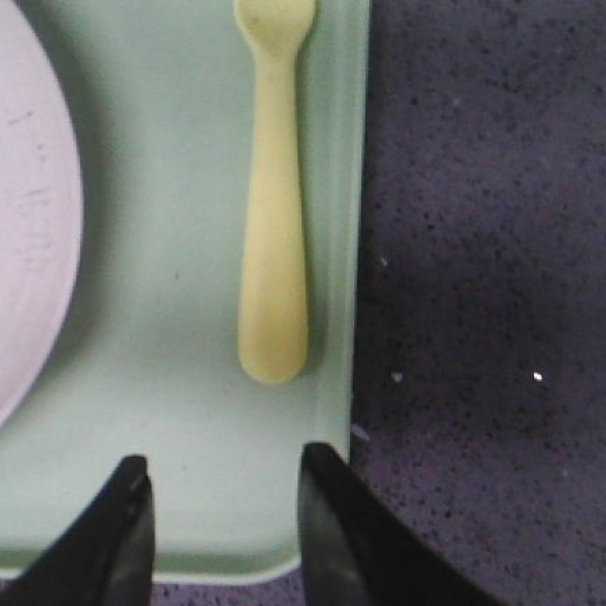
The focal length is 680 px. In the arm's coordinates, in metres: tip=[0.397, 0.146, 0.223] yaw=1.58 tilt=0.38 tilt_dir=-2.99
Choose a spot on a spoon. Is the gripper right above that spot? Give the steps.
Spoon: at (274, 26)
Going straight down, the gripper lands at: (256, 419)
Offset right in the image ≈ 0.009 m
Offset up in the image ≈ 0.124 m
Image right, in the arm's axes = (cos(yaw), sin(yaw)) = (cos(1.58), sin(1.58)) = (-0.009, 1.000)
Image up, in the arm's axes = (-sin(yaw), cos(yaw)) = (-1.000, -0.009)
Move = offset right × image right + offset up × image up = 0.009 × (-0.009, 1.000) + 0.124 × (-1.000, -0.009) = (-0.124, 0.008) m
Target = tip + move = (0.397, 0.146) + (-0.124, 0.008) = (0.273, 0.154) m
Distance to move = √((-0.124)² + 0.008²) = 0.124 m
Lined up (within 0.02 m)? 0.124 ≥ 0.02, so no
